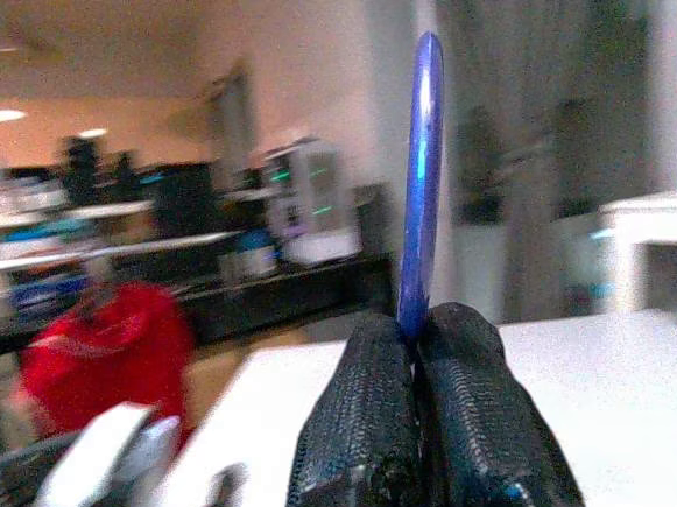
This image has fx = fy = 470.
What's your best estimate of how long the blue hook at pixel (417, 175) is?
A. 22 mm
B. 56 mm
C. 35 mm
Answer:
B. 56 mm
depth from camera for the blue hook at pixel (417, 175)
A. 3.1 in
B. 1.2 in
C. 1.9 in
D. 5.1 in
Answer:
A. 3.1 in
